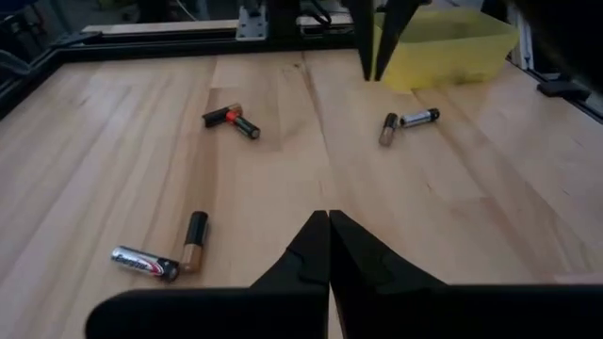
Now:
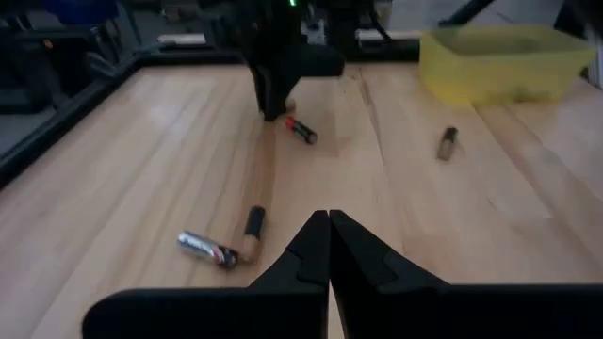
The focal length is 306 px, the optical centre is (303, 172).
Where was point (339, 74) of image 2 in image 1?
moved
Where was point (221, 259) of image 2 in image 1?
[161, 272]
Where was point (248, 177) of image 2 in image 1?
[188, 180]
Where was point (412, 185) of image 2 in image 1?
[355, 175]
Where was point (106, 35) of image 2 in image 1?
[25, 23]
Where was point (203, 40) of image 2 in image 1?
[134, 31]
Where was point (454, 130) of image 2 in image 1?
[394, 115]
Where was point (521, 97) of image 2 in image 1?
[456, 80]
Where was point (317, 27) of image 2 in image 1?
[257, 14]
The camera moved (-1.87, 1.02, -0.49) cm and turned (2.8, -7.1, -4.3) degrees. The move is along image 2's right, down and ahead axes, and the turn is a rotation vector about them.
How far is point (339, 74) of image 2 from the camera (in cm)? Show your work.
Same point in image 1: it moved, so can't triangulate
Depth by eye ≈ 31.4 cm
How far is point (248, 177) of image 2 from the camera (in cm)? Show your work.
Same point in image 1: (188, 180)
Lens distortion: small
Without the rotation = (188, 180) rotated by (-2.8, 7.1, 4.3) degrees = (229, 187)
Disparity in x = 229 − 248 = -19 px
Pixels from centre = 229 − 303 = -74 px
Depth = (focal length × move right − pixels from centre × move ahead) / disparity = (306 × (-1.87) − (-74) × (-0.49)) / (-19) = (-572.22 − 36.26) / (-19) = -608.48 / (-19) = 32.0 cm
